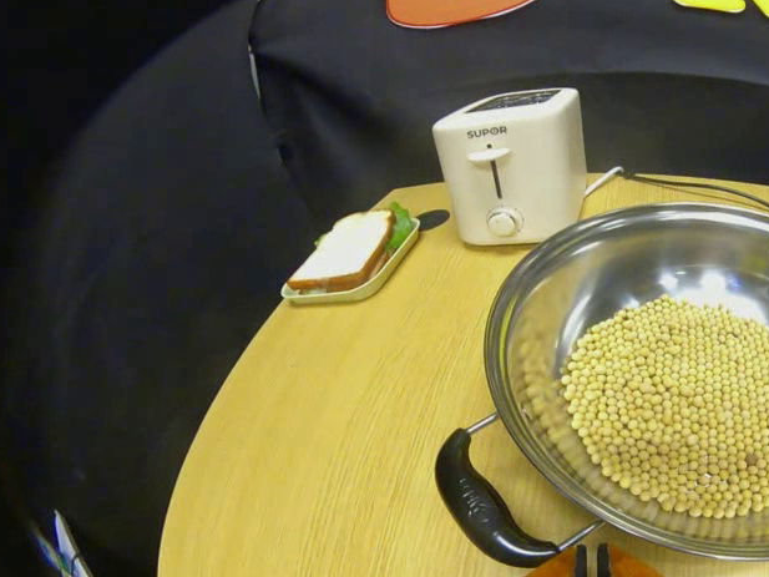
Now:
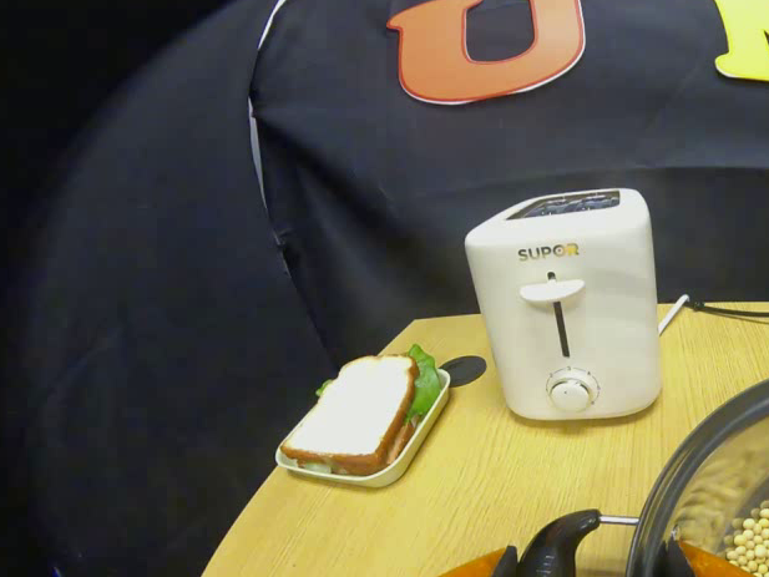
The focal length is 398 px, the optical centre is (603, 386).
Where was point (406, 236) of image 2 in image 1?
[389, 127]
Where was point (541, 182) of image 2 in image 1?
[503, 84]
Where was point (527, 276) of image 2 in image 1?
[473, 147]
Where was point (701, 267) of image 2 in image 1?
[641, 150]
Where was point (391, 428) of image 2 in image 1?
[373, 256]
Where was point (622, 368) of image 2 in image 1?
[544, 207]
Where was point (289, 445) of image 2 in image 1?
[294, 280]
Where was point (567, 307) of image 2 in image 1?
[500, 164]
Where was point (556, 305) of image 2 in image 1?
[492, 164]
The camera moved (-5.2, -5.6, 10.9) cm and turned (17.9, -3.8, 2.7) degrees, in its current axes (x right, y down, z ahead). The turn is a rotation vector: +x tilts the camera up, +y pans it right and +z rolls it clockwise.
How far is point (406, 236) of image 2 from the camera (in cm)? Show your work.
In image 1: (389, 127)
Lens distortion: too large to triangulate
Depth by eye ≈ 48.1 cm
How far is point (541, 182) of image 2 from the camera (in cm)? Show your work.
In image 1: (503, 84)
Lens distortion: too large to triangulate
Depth by eye ≈ 45.5 cm
